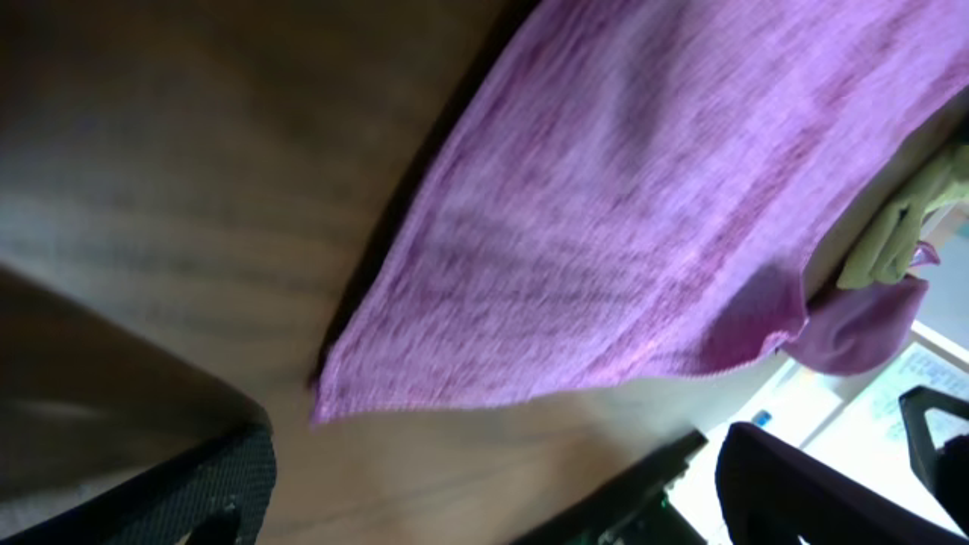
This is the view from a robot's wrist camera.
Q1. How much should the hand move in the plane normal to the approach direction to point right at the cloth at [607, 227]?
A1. right by 31 mm; up by 27 mm

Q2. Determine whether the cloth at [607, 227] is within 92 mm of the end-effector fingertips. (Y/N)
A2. Y

